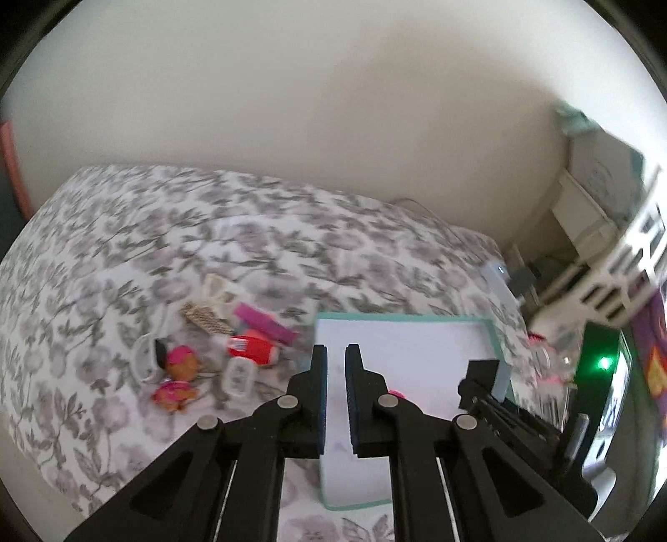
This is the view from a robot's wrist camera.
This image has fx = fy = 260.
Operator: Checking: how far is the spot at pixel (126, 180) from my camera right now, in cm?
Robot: 43.5 centimeters.
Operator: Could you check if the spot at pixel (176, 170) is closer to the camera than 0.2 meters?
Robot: No.
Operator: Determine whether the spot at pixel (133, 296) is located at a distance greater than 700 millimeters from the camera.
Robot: No.
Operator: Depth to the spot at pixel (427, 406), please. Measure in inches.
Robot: 11.5 inches.
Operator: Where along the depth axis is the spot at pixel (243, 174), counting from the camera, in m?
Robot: 0.503 meters.
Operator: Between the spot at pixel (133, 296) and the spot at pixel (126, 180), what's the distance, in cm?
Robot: 37.6 centimeters.
